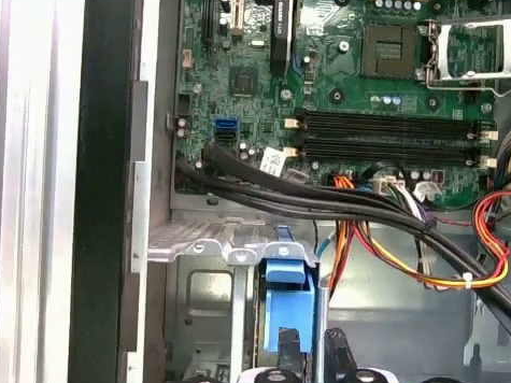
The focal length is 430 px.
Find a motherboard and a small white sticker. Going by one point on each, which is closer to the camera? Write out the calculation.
Motherboard: at (312, 71), depth ≈ 32.4 cm
Small white sticker: at (273, 158), depth ≈ 25.4 cm
Comparison: 25.4 < 32.4
Closer: small white sticker
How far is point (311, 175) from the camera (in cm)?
32.0
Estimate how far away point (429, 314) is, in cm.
35.0
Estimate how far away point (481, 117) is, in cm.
33.1
